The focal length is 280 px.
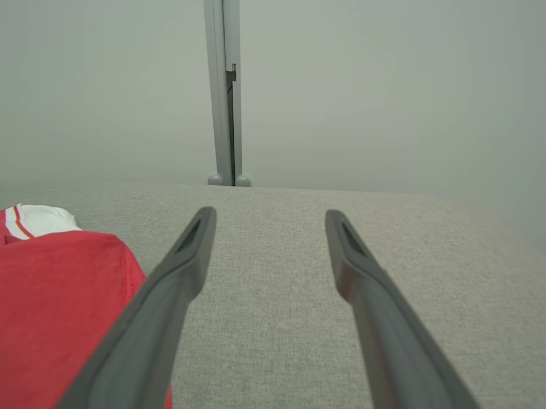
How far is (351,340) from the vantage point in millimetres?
197

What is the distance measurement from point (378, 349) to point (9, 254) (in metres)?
0.228

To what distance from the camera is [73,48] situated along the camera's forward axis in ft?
1.855

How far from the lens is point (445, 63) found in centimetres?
53.9

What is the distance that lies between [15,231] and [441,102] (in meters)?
0.724

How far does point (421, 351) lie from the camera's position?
0.058 metres

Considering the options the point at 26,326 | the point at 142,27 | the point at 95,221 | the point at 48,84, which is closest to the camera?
the point at 26,326

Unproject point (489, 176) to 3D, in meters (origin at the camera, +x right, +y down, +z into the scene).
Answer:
(0.517, -0.067, 0.650)

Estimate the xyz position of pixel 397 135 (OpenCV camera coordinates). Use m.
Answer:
(0.279, -0.155, 0.620)

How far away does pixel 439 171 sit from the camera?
0.656 m

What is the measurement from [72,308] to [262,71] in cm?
53.7

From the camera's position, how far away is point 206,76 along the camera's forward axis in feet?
1.915

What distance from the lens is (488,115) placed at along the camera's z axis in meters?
0.580

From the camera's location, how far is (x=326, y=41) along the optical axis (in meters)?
0.537

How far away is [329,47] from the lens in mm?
542

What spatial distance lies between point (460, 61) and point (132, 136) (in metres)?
0.726

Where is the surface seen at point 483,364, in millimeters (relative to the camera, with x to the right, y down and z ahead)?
(144, 111, 185)

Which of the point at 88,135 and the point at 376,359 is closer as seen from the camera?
the point at 376,359

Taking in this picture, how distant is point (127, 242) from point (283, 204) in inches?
7.20

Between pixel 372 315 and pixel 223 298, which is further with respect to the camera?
pixel 223 298

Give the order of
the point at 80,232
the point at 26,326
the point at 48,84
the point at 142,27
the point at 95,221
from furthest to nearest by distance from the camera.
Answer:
the point at 48,84 → the point at 142,27 → the point at 95,221 → the point at 80,232 → the point at 26,326

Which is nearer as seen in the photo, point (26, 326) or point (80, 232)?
point (26, 326)

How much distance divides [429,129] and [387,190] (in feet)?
0.546
